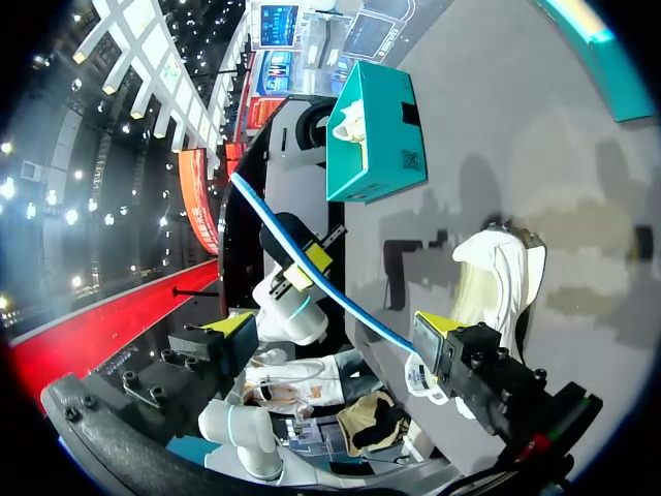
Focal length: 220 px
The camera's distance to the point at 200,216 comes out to 17.4 ft.
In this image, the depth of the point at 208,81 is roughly 15.8 ft.
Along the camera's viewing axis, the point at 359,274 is 2.8 ft out.
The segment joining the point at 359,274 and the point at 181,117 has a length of 22.2 ft.
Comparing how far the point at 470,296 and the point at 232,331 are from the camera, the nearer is the point at 232,331.
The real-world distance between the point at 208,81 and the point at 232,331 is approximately 26.4 ft.
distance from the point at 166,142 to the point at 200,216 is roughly 7.9 ft
